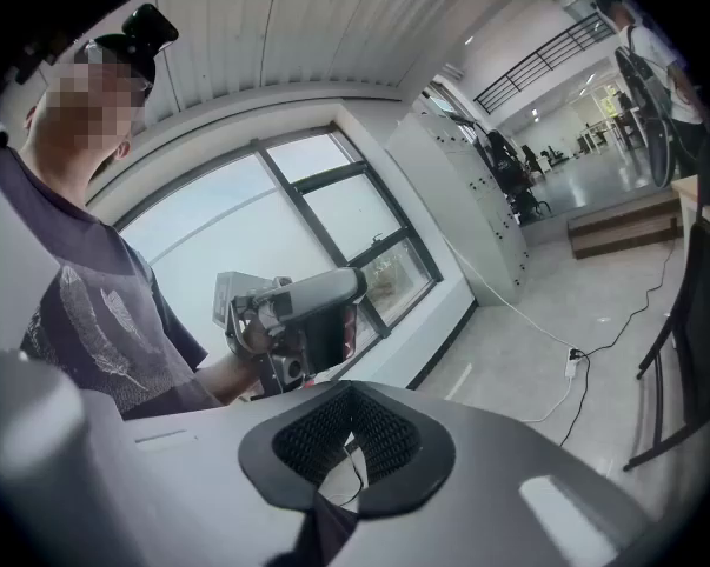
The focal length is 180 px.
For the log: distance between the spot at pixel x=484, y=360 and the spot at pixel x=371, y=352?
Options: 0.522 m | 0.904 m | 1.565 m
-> 0.904 m
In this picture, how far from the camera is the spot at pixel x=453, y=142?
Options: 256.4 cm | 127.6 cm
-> 127.6 cm
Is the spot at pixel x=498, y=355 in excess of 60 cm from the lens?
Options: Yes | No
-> Yes
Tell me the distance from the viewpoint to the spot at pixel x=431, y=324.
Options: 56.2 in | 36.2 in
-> 56.2 in
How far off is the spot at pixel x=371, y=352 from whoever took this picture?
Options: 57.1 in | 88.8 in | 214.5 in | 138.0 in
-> 57.1 in
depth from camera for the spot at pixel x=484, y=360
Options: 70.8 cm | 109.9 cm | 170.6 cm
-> 109.9 cm
